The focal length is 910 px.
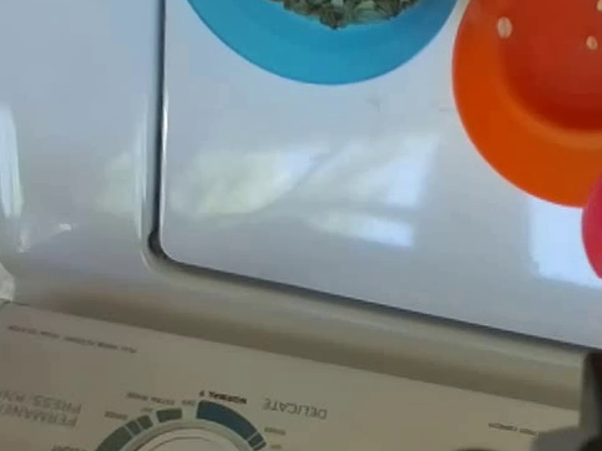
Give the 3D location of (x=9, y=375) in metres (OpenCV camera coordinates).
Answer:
(-0.141, 0.076, 0.482)

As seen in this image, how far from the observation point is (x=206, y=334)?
0.52m

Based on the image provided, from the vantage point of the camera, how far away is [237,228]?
0.49 meters

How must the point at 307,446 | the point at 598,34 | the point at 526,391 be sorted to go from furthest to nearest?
the point at 526,391 > the point at 307,446 > the point at 598,34

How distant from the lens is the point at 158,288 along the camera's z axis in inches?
20.31

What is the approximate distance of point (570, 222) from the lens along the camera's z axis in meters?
0.45

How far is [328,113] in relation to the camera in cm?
44.8

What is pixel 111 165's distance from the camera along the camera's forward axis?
1.595 ft

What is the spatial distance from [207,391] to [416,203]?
14.4 cm

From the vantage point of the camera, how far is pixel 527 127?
41.6 centimetres

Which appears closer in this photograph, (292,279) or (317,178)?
(317,178)

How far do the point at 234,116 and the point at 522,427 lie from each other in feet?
0.71

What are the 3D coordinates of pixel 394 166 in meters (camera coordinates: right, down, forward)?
(0.046, -0.029, 0.453)

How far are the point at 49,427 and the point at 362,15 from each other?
24.7 centimetres

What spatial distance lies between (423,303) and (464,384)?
5.3 cm

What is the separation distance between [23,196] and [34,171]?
0.66 inches

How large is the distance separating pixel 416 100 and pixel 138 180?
0.487 feet

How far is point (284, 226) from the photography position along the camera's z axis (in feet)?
1.58

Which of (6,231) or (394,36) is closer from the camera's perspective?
(394,36)

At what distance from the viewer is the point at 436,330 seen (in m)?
0.49

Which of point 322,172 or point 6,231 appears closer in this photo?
point 322,172

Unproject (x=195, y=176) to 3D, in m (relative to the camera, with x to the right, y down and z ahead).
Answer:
(-0.051, -0.024, 0.481)

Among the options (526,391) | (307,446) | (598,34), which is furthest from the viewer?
(526,391)
